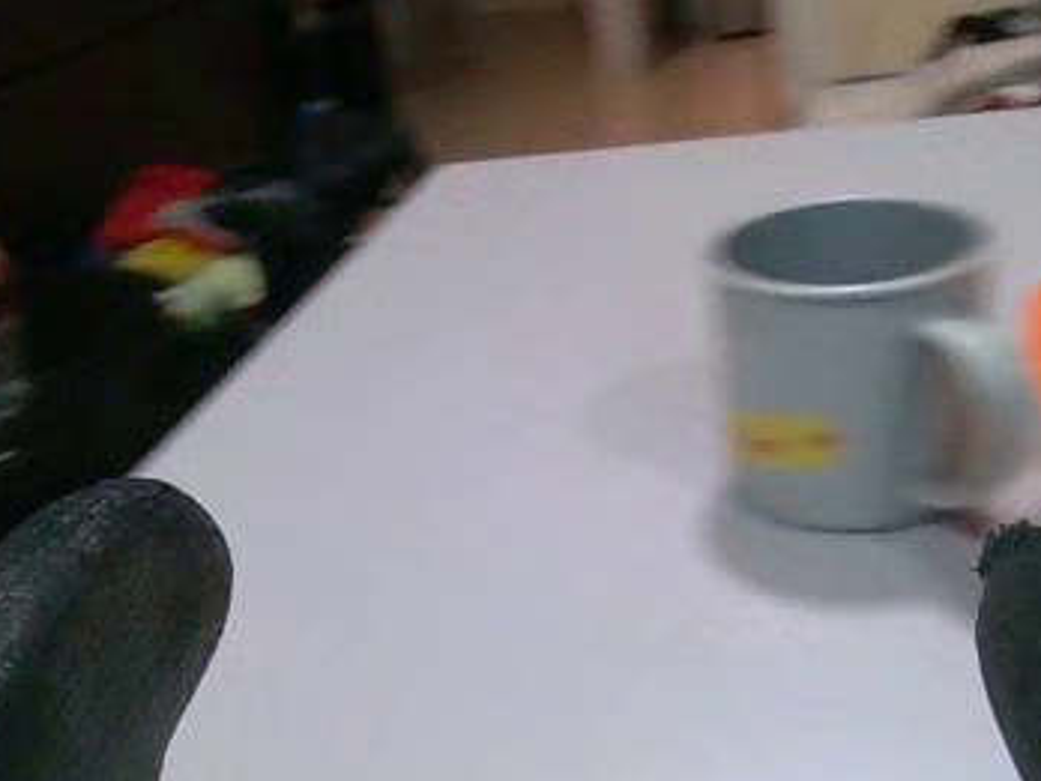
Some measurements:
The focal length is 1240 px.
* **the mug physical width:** 78mm.
